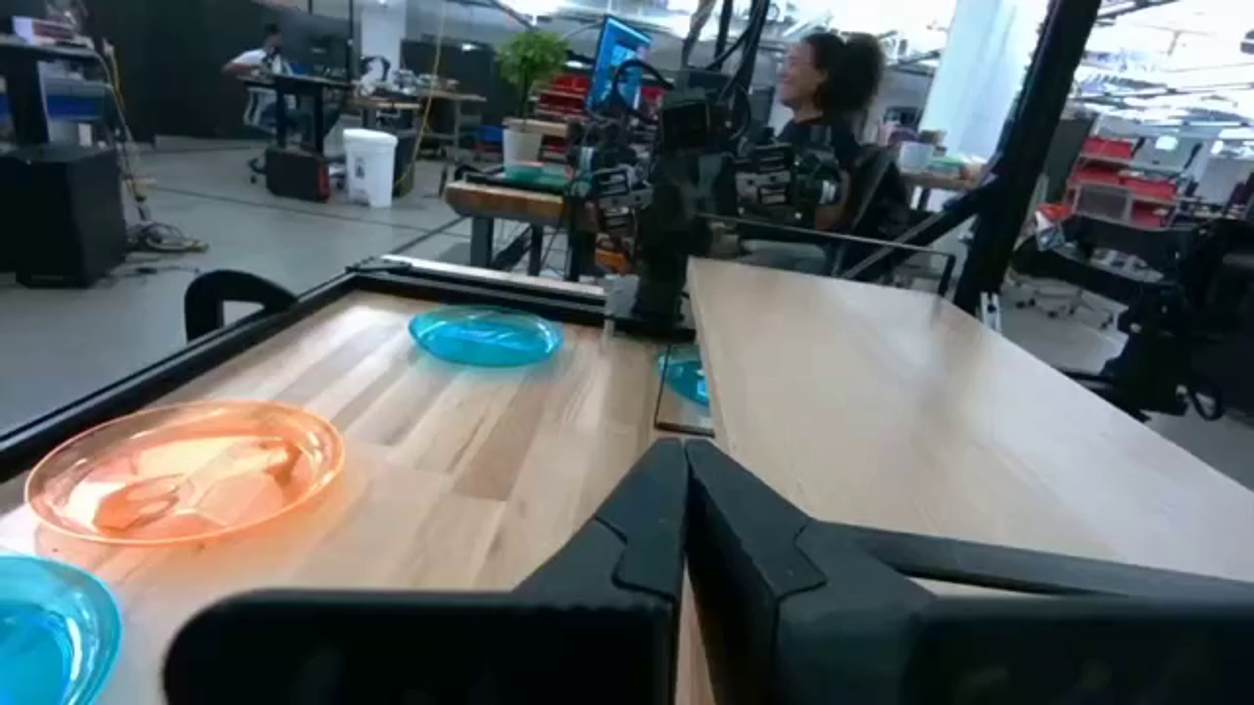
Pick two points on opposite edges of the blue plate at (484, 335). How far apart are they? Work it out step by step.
True span ~ 15.4 cm
Opposite edges: (414, 336), (561, 336)
Span in the image = 561 - 414 = 147 px
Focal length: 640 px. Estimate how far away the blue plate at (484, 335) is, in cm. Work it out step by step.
Distance = focal length * true span / span in the image = 640 * 15.4 / 147 = 67.0 cm
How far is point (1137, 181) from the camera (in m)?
4.420
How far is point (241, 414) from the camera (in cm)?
46.5
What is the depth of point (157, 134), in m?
5.429
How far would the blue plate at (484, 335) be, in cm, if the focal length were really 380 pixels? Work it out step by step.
Distance = focal length * true span / span in the image = 380 * 15.4 / 147 = 39.8 cm
